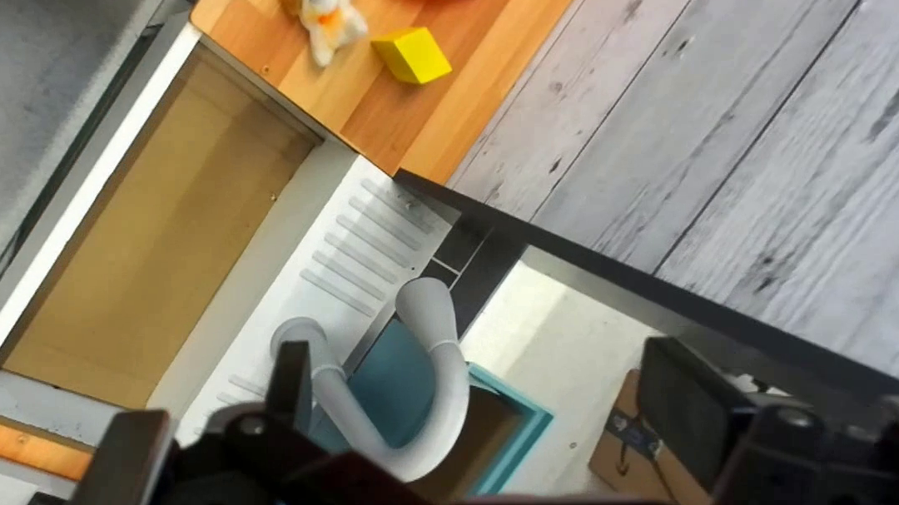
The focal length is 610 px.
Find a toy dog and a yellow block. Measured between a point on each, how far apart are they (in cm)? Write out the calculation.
Toy dog: pixel (331, 20), depth: about 42.8 cm
Yellow block: pixel (409, 51), depth: about 44.6 cm
Difference across the image: about 5.8 cm
Depth difference = 44.6 - 42.8 = 1.8 cm
Distance = sqrt(difference across the image^2 + depth difference^2) = sqrt(5.8^2 + 1.8^2) = 6.1 cm
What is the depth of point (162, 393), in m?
0.585
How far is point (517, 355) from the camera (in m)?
1.575
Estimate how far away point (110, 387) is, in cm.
58.0
